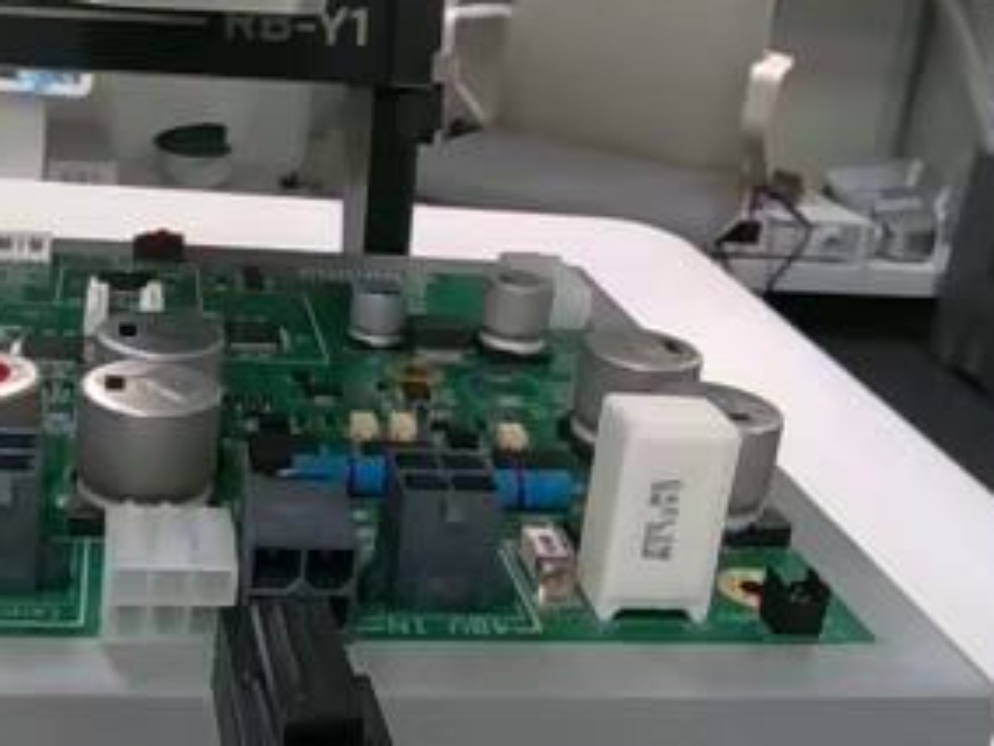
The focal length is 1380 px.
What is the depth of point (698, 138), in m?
2.05
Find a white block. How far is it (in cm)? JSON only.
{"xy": [659, 495], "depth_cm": 15.6}
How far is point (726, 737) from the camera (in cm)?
14.8
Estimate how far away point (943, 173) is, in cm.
314.5
